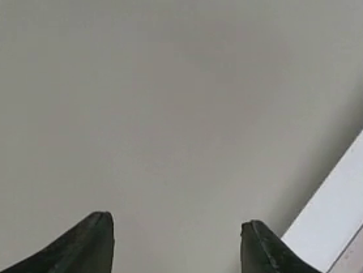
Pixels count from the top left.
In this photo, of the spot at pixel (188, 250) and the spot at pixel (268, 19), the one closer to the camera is the spot at pixel (268, 19).
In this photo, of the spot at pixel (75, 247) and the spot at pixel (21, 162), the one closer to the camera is the spot at pixel (75, 247).
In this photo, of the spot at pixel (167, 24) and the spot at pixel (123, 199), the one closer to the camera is the spot at pixel (167, 24).
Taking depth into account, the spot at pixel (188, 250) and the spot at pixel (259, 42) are 9.3in apart.
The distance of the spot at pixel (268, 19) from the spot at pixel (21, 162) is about 9.4in.
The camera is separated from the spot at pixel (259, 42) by 18.0in.
